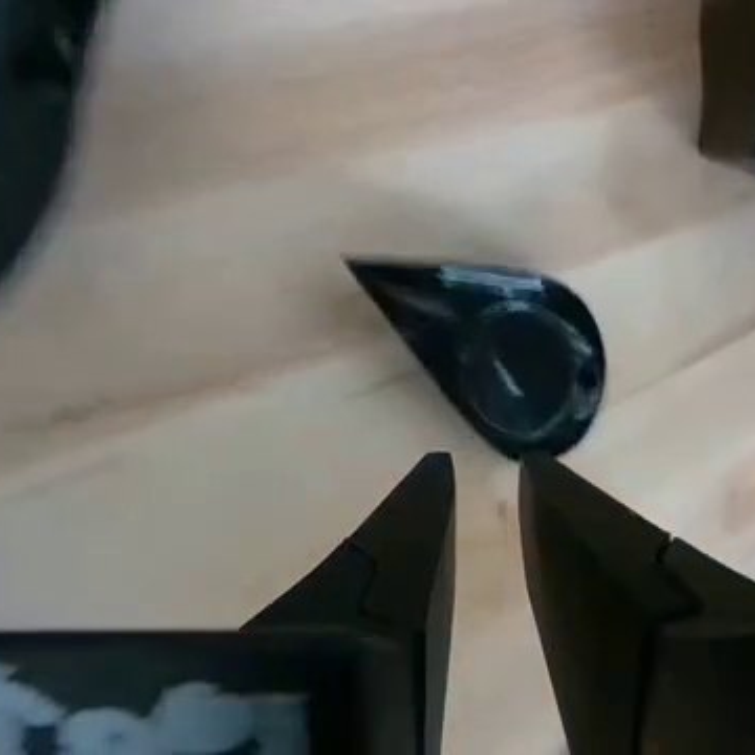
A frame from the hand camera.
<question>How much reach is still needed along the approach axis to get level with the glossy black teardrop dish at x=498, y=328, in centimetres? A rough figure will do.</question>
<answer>8 cm.</answer>
